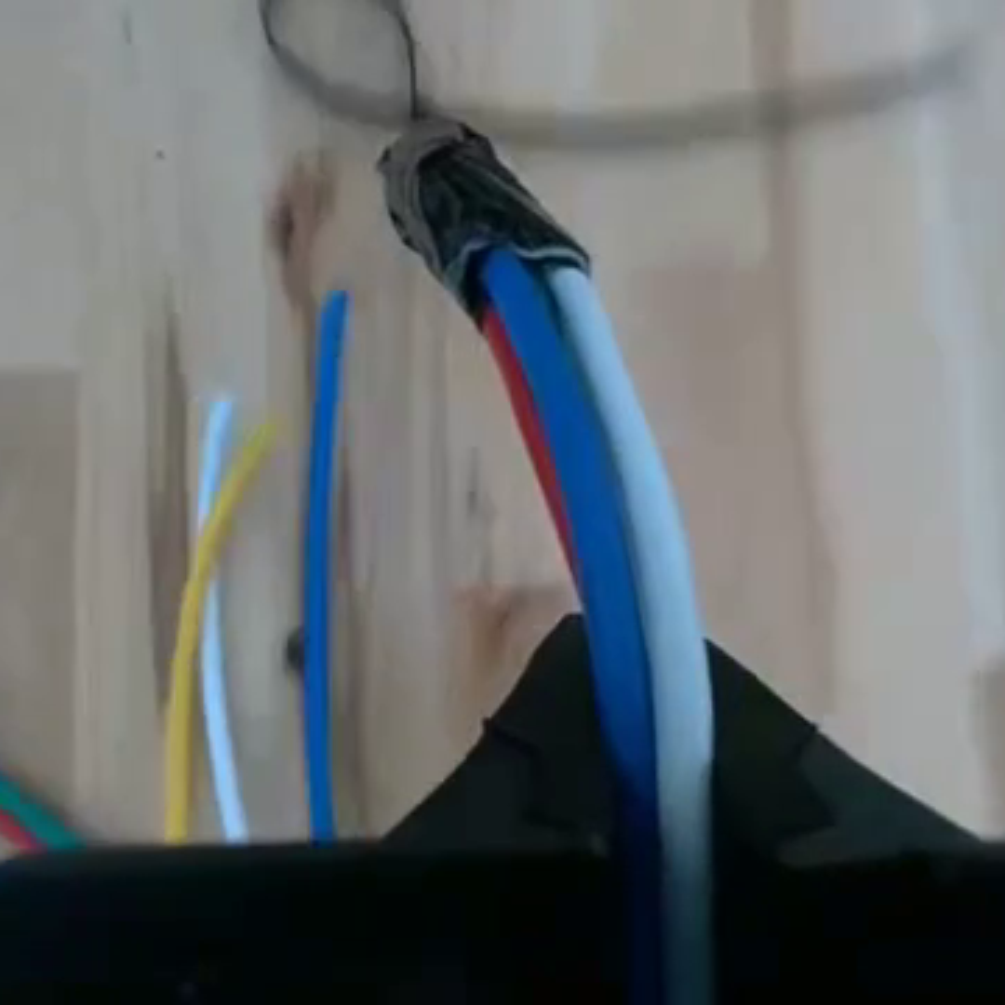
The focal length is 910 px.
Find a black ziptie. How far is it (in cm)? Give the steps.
Pixel: (464, 210)
Edge pixels: (425, 261), (517, 180)
Span in the image = sqrt((517 - 425)**2 + (261 - 180)**2) = 123 px
True span ~ 1.3 cm
Distance = focal length * true span / span in the image = 910 * 1.3 / 123 = 9.6 cm
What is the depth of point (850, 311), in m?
0.239
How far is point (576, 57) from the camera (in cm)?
23.9
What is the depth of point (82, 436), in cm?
21.2
